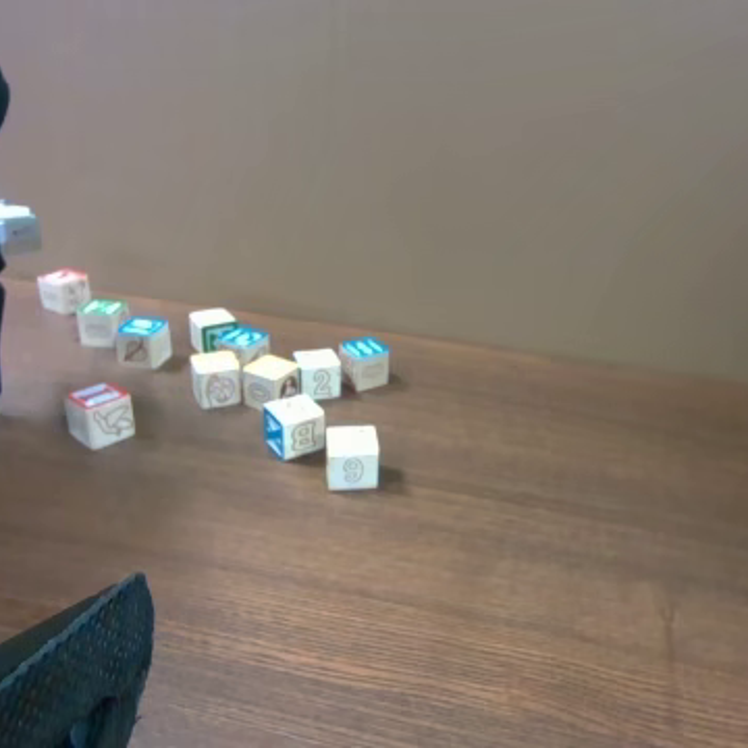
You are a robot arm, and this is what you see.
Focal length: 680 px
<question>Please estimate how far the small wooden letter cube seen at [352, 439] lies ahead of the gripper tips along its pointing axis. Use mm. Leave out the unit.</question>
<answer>290</answer>
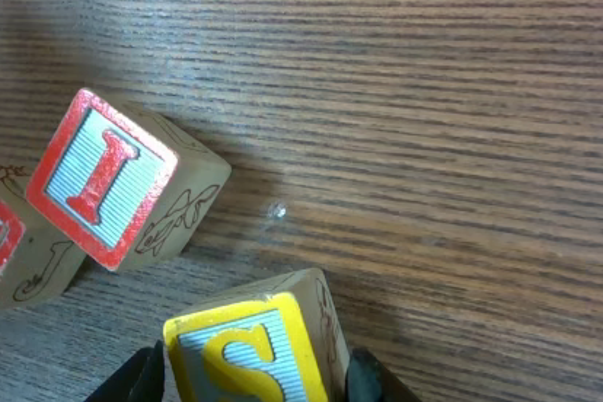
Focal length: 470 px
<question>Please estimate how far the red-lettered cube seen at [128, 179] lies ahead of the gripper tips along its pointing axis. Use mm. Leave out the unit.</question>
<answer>20</answer>
